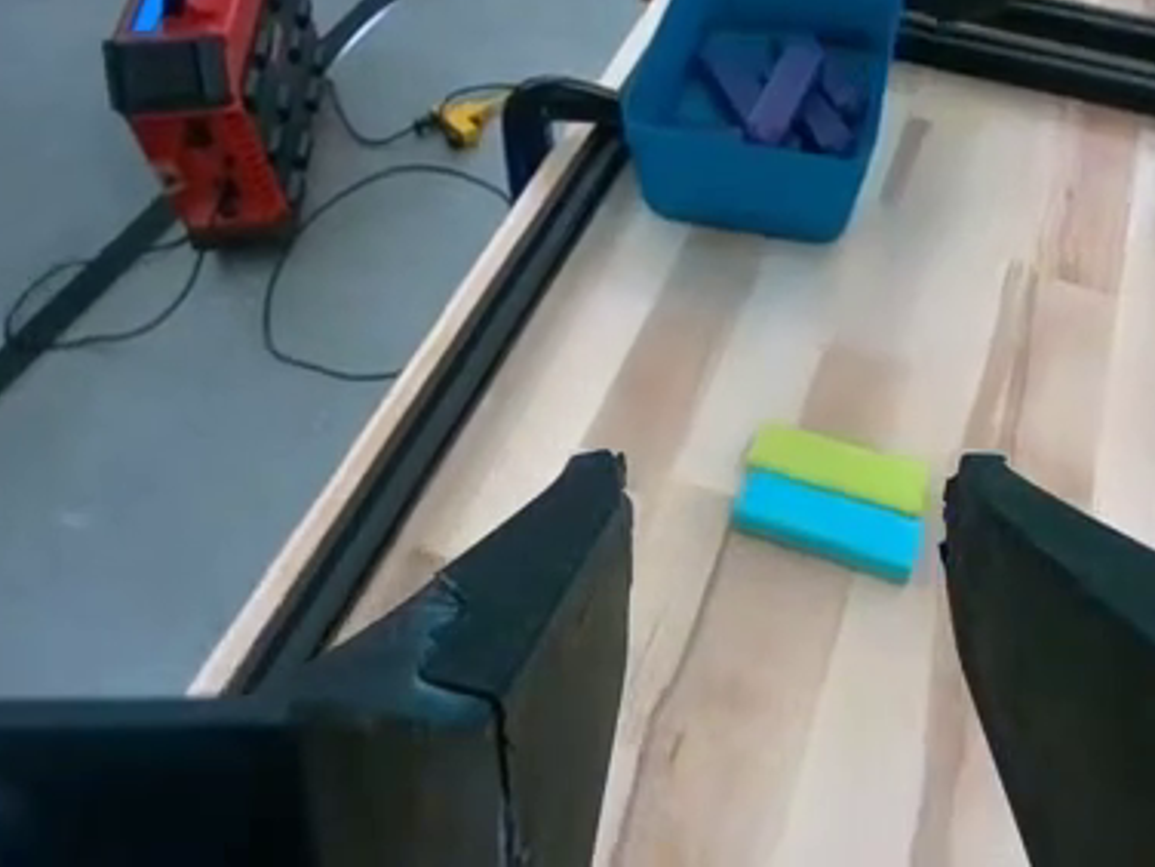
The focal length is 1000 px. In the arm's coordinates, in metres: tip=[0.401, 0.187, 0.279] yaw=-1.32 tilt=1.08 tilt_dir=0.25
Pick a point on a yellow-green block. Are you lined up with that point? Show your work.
Yellow-green block: pixel (837, 468)
Where the gripper would land if lowered straight down: below the image
Error right in the image ~ 0.044 m
Error up in the image ~ 0.178 m
Image right, in the arm's axes = (cos(yaw), sin(yaw)) = (cos(-1.32), sin(-1.32)) = (0.248, -0.969)
Image up, in the arm's axes = (-sin(yaw), cos(yaw)) = (0.969, 0.248)
Move = error right * image right + error up * image up = 0.044 * (0.248, -0.969) + 0.178 * (0.969, 0.248) = (0.183, 0.002) m
New position = tip + move = (0.401, 0.187) + (0.183, 0.002) = (0.584, 0.189) m
Length of the move = sqrt(0.183**2 + 0.002**2) = 0.183 m
Lined up (within 0.02 m)? 0.183 >= 0.02, so no
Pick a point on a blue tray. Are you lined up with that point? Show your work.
Blue tray: pixel (717, 173)
Where the gripper would land if lowered straight down: below the image
Error right in the image ~ -0.004 m
Error up in the image ~ 0.327 m
Image right, in the arm's axes = (cos(yaw), sin(yaw)) = (cos(-1.32), sin(-1.32)) = (0.248, -0.969)
Image up, in the arm's axes = (-sin(yaw), cos(yaw)) = (0.969, 0.248)
Move = error right * image right + error up * image up = -0.004 * (0.248, -0.969) + 0.327 * (0.969, 0.248) = (0.316, 0.085) m
New position = tip + move = (0.401, 0.187) + (0.316, 0.085) = (0.717, 0.272) m
Length of the move = sqrt(0.316**2 + 0.085**2) = 0.327 m
Lined up (within 0.02 m)? 0.327 >= 0.02, so no
